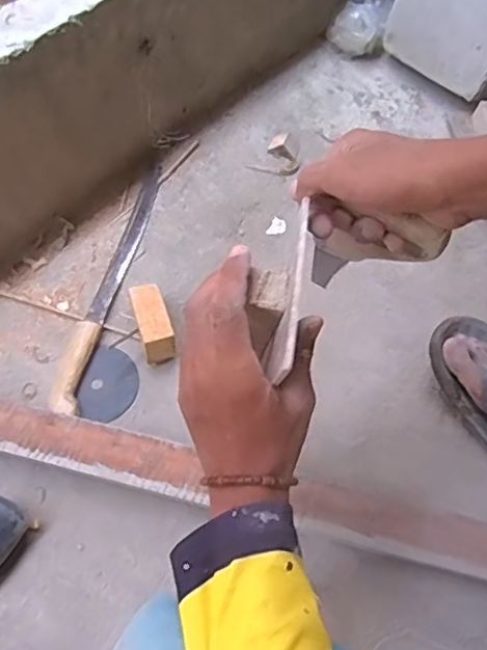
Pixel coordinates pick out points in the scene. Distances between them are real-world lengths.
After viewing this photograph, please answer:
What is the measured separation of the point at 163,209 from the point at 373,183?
0.58 m

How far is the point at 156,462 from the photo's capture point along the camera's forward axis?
0.67 metres

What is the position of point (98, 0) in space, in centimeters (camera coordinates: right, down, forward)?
(-16.8, -37.5, 66.8)

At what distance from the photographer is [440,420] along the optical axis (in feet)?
2.46

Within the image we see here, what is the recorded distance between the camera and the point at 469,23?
86.9 centimetres

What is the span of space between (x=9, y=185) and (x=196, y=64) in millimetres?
325

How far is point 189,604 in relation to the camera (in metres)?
0.38

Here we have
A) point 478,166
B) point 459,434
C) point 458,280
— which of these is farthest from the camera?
point 458,280

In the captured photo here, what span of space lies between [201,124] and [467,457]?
0.63 metres

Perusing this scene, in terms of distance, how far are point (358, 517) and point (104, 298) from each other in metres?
0.43

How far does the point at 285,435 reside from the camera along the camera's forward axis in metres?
0.37

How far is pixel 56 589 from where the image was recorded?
66.8 centimetres

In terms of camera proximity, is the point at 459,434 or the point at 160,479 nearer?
the point at 160,479

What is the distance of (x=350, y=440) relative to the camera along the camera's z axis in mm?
728

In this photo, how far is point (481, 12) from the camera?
0.85 meters

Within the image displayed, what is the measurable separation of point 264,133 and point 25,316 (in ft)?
1.51

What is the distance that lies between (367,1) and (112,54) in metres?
0.47

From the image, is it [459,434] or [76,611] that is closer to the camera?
[76,611]

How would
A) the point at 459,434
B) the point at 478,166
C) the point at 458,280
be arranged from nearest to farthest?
the point at 478,166 < the point at 459,434 < the point at 458,280

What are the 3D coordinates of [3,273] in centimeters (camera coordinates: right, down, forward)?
(-34.4, -7.5, 85.4)

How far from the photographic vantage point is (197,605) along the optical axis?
38.1cm

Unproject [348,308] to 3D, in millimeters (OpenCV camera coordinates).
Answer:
(142, -23, 803)
